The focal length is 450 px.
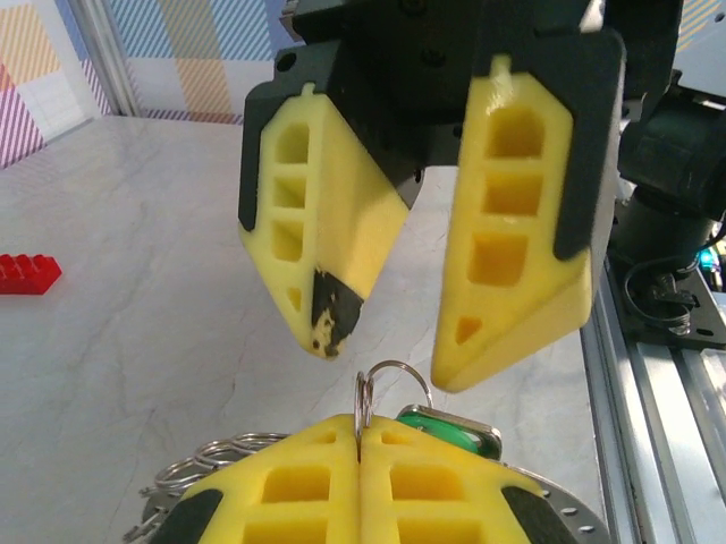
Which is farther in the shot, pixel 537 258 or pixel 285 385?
pixel 285 385

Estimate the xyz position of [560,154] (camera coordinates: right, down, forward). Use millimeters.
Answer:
(36, -21, 78)

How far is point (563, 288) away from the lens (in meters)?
0.078

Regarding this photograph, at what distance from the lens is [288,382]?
12.25 inches

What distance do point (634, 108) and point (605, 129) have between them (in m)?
0.051

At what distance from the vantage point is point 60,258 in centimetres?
43.3

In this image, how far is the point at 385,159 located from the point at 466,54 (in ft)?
0.118

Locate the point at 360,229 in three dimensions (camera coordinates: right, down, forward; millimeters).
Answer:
(1, -12, 122)

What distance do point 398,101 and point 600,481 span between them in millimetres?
242

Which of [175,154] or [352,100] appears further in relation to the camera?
[175,154]

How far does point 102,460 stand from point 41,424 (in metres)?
0.059

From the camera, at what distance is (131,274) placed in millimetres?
410

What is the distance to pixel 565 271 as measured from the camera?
7.7 cm

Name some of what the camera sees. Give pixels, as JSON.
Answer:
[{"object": "green key", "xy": [444, 427]}]

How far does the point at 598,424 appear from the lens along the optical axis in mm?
279

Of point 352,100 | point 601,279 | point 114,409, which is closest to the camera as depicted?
point 352,100

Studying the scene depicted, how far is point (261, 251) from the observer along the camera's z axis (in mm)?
112

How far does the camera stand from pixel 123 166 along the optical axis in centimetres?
58.9
